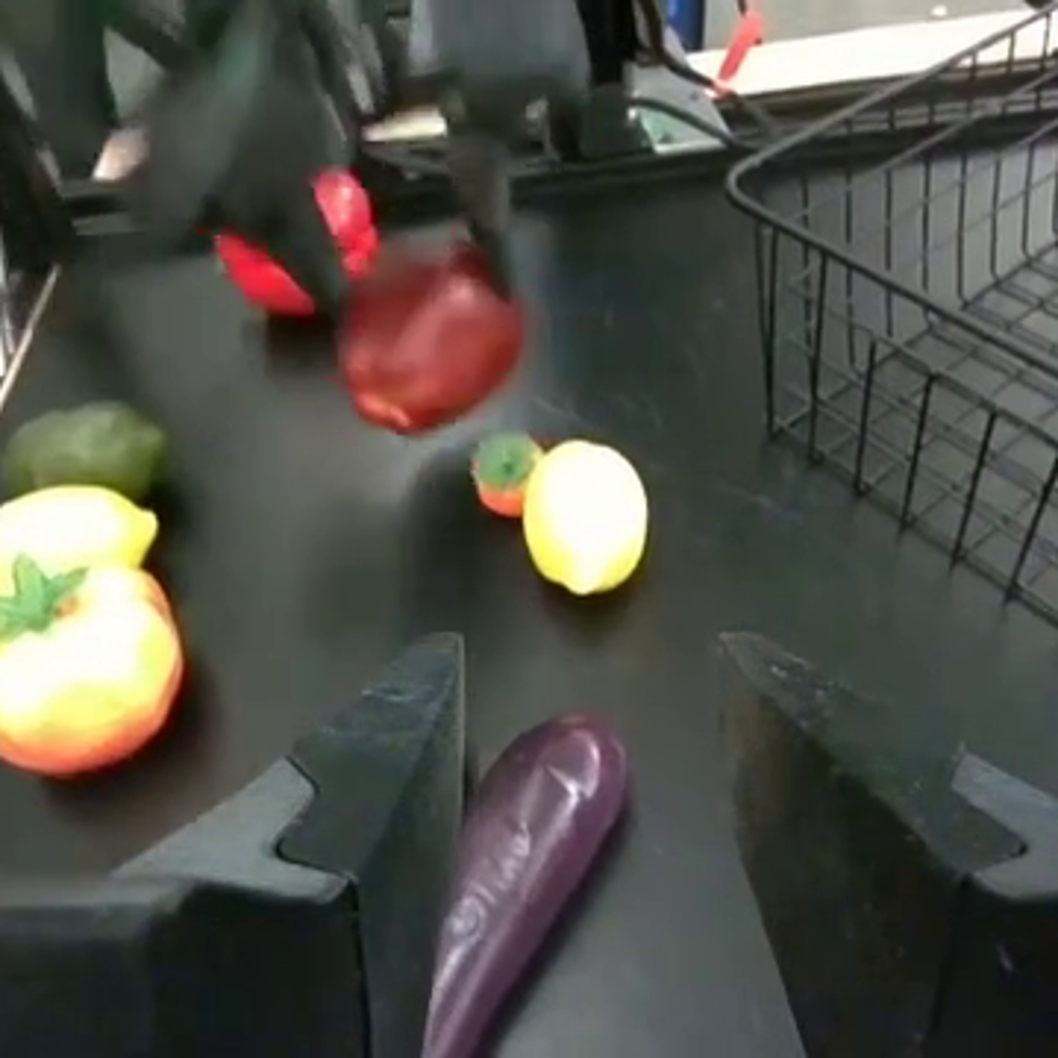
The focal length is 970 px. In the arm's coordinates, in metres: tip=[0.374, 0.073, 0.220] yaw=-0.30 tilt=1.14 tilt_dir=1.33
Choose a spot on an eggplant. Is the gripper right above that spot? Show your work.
Eggplant: at (524, 862)
Where the gripper would land: below the image
Offset right in the image ~ -0.032 m
Offset up in the image ~ 0.066 m
Image right, in the arm's axes = (cos(yaw), sin(yaw)) = (cos(-0.30), sin(-0.30)) = (0.955, -0.296)
Image up, in the arm's axes = (-sin(yaw), cos(yaw)) = (0.296, 0.955)
Move = offset right * image right + offset up * image up = -0.032 * (0.955, -0.296) + 0.066 * (0.296, 0.955) = (-0.011, 0.073) m
Target = tip + move = (0.374, 0.073) + (-0.011, 0.073) = (0.363, 0.146) m
Length of the move = sqrt((-0.011)**2 + 0.073**2) = 0.074 m
Lined up (within 0.02 m)? 0.074 >= 0.02, so no
